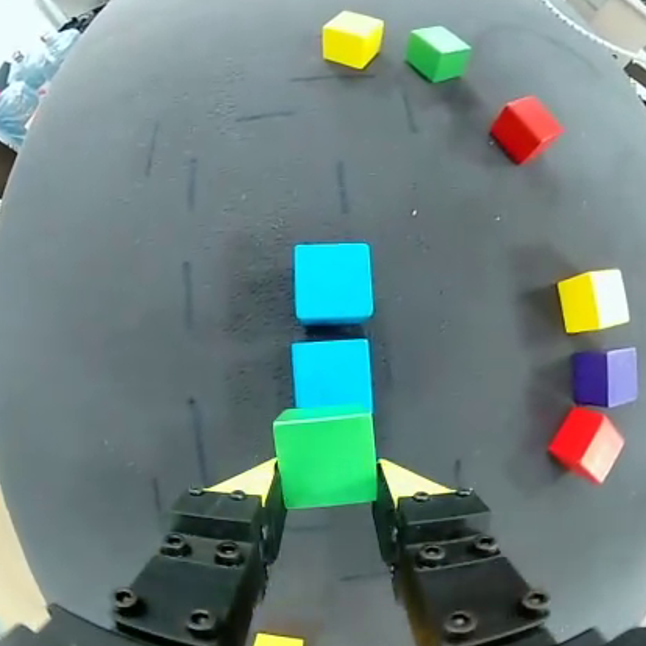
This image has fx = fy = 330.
[request] Horizontally in the image, is the yellow cube near (592, 297) on the left or the right of the blue cube near (333, 273)? Answer in JSON.
[reply] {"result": "right"}
[request] The purple cube near (606, 383) is fixed in place; which horizontal direction should the blue cube near (333, 273) be shifted to reach it? Answer in JSON.
[reply] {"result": "right"}
[request] When the purple cube near (606, 383) is moved to the blue cube near (333, 273), is the motion up or down in the image? Answer in JSON.
[reply] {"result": "up"}
